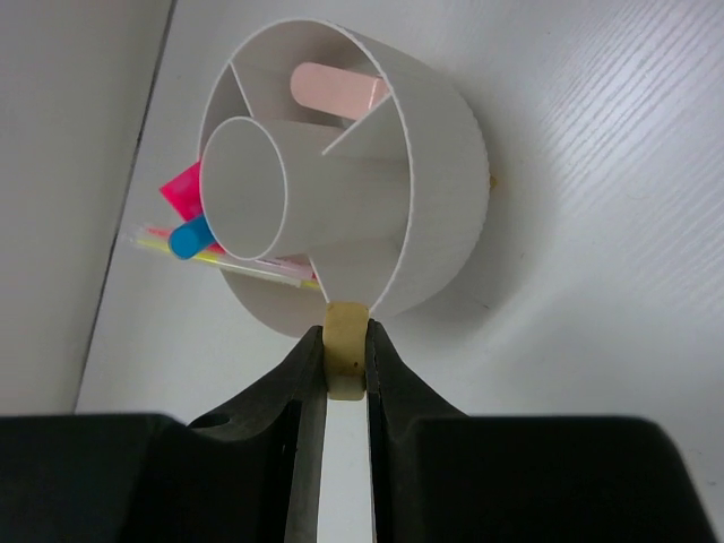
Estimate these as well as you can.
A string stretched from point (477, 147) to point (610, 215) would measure 71 mm.
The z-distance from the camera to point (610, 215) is 212 mm.
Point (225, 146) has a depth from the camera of 206 mm.
